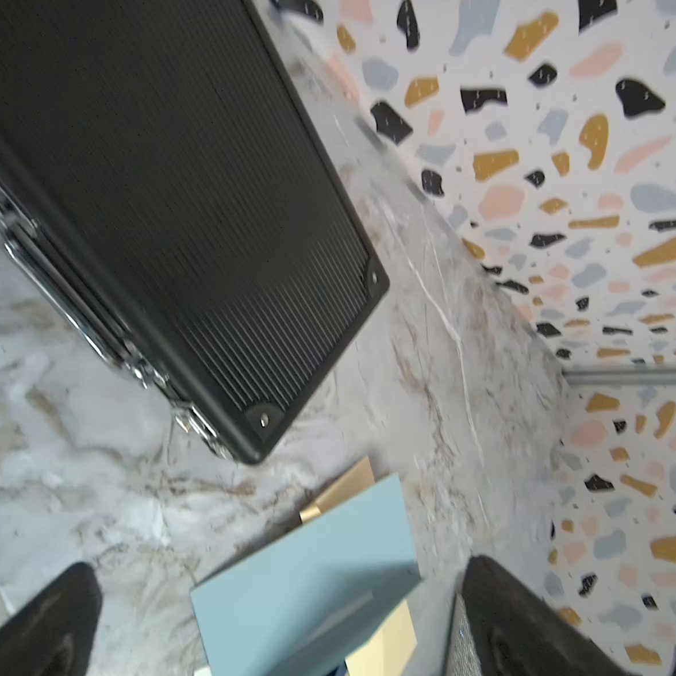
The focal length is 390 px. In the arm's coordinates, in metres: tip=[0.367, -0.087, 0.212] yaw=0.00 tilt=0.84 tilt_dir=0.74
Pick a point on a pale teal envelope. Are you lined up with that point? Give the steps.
Pale teal envelope: at (298, 605)
Going straight down, the gripper lands at: (86, 460)
Gap right in the picture ≈ 0.177 m
Gap up in the picture ≈ -0.140 m
Picture right, in the arm's axes = (cos(yaw), sin(yaw)) = (cos(0.00), sin(0.00)) = (1.000, 0.000)
Picture up, in the arm's axes = (-sin(yaw), cos(yaw)) = (0.000, 1.000)
Move = gap right × picture right + gap up × picture up = 0.177 × (1.000, 0.000) + (-0.140) × (0.000, 1.000) = (0.177, -0.140) m
New position = tip + move = (0.367, -0.087) + (0.177, -0.140) = (0.544, -0.227) m
Distance to move = √(0.177² + (-0.140)²) = 0.226 m
Lined up (within 0.02 m)? 0.226 ≥ 0.02, so no
